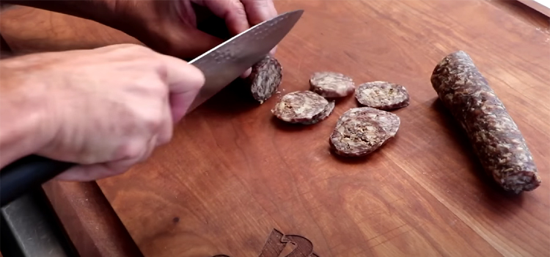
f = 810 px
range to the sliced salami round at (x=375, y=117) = 0.647 m
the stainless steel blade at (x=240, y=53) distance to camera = 0.619 m
